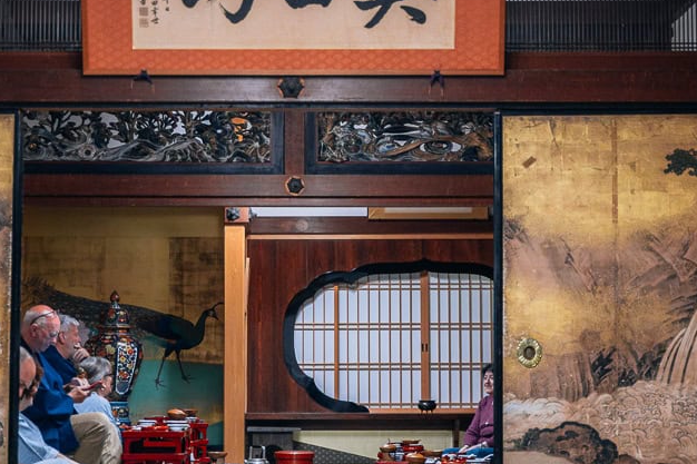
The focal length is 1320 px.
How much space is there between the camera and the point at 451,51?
6517 mm

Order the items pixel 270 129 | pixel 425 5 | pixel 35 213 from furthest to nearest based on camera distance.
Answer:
pixel 35 213 > pixel 270 129 > pixel 425 5

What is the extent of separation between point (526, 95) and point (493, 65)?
23cm

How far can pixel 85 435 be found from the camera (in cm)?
836

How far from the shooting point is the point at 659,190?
667 centimetres

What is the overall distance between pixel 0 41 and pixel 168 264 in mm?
5306

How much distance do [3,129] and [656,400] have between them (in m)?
3.50

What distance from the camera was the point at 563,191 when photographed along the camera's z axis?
6643 mm

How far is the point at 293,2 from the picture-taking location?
646 centimetres

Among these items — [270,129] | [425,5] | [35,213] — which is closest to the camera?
[425,5]

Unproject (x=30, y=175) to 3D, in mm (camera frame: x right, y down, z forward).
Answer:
(-2388, -427, 9881)

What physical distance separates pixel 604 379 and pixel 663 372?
29 cm

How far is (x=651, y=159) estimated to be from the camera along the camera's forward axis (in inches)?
263

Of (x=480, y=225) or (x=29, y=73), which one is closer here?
(x=29, y=73)

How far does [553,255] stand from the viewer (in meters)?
6.61

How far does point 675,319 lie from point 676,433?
1.83 feet

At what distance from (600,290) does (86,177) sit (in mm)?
4437

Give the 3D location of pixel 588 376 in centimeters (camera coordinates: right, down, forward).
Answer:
(118, 71, 657)

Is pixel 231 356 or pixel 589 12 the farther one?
pixel 231 356

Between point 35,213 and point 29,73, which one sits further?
point 35,213

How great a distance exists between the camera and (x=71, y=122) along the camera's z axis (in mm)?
9492

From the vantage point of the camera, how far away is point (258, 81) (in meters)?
6.53

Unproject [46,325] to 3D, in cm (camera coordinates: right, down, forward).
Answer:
(-179, 55, 780)
